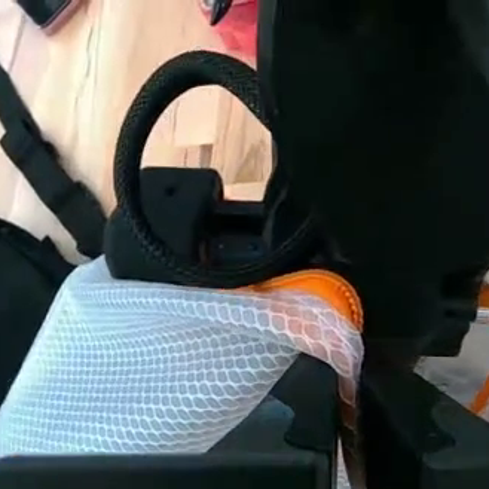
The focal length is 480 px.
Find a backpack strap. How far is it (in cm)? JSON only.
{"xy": [73, 202], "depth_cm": 34.4}
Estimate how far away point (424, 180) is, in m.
0.084
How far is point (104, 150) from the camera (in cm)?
36.3
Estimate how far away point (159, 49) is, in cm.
36.9
